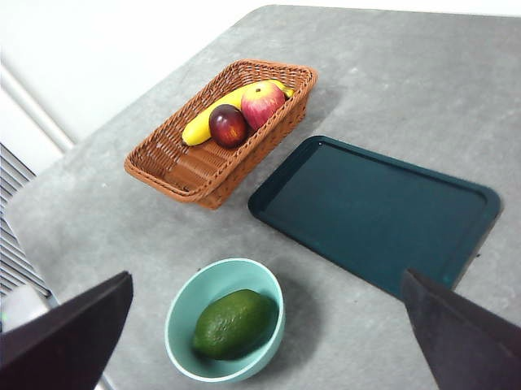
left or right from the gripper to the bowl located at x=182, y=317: Left
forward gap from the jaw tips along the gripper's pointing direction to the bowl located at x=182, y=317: 0.202 meters
